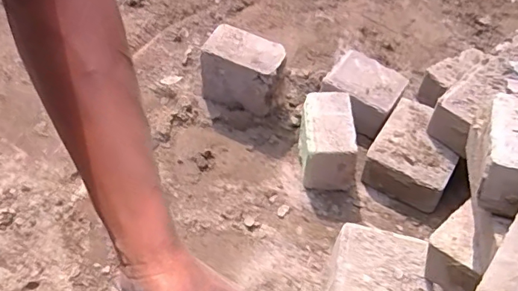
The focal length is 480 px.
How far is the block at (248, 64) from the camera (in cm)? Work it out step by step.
Endpoints: (200, 54), (283, 81)
True size ≈ 12.8 cm
Size in pixels = sqrt((283 - 200)^2 + (81 - 54)^2) = 87 px
Depth = focal length * true size / size in pixels = 480 * 12.8 / 87 = 70.6 cm
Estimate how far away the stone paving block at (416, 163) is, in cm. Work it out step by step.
Endpoints: (433, 108), (391, 197)
True size ≈ 13.7 cm
Size in pixels = sqrt((433 - 391)^2 + (197 - 108)^2) = 98 px
Depth = focal length * true size / size in pixels = 480 * 13.7 / 98 = 67.1 cm
